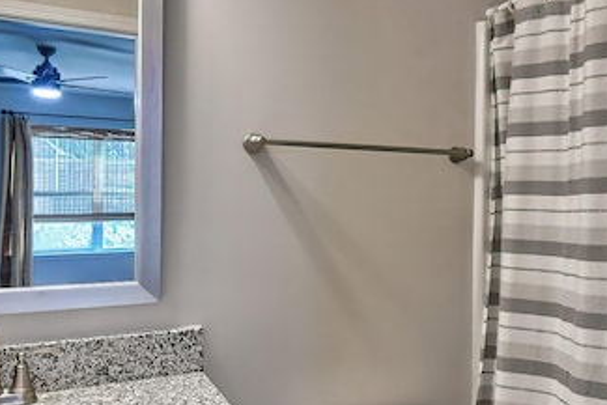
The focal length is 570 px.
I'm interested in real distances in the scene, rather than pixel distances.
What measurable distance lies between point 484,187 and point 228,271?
2.59ft

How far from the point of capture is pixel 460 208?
1657 mm

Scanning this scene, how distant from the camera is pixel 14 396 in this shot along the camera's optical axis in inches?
45.7

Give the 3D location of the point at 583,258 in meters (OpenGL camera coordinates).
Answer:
(0.67, -0.13, -1.27)

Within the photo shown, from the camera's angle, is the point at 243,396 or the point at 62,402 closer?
the point at 62,402

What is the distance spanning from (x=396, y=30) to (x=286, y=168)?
0.51 metres

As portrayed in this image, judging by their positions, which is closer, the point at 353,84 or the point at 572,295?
the point at 572,295

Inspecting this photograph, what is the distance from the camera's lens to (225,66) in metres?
1.42

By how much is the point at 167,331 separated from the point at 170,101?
52 cm

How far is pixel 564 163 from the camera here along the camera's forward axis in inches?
54.1

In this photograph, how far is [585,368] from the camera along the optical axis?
1.24 meters

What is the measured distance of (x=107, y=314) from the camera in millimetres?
1309

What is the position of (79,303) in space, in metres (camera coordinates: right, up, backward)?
(-0.47, -0.22, -1.28)

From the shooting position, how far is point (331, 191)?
4.94 ft

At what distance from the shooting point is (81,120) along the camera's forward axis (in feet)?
4.36

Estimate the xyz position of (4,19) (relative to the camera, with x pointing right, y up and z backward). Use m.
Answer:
(-0.59, 0.36, -1.31)

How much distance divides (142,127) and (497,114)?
37.9 inches

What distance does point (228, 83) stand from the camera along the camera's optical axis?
1422 millimetres

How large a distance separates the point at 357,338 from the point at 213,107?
696mm

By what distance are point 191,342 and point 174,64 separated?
63 centimetres
